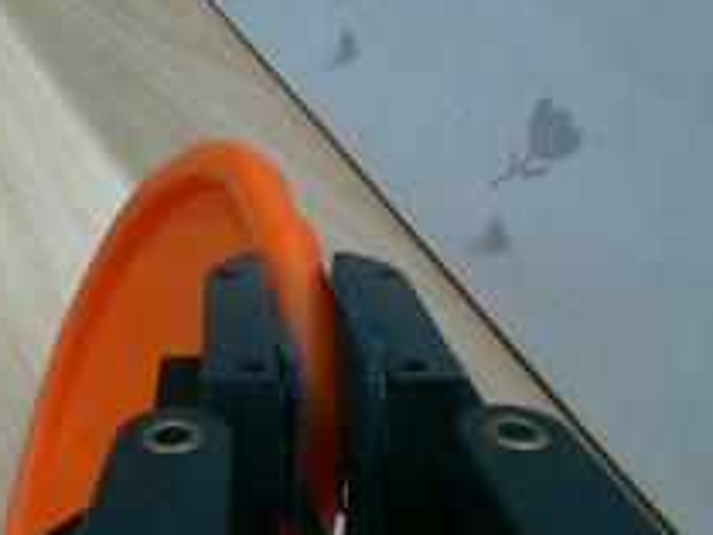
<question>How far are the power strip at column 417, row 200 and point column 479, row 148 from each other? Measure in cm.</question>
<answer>I can't find the power strip in this picture.</answer>
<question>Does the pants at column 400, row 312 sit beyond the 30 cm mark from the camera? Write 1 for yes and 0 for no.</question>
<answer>This photo doesn't show any pants.</answer>
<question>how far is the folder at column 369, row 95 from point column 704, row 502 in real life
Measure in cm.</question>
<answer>I can't tell, because I don't see any folder.</answer>
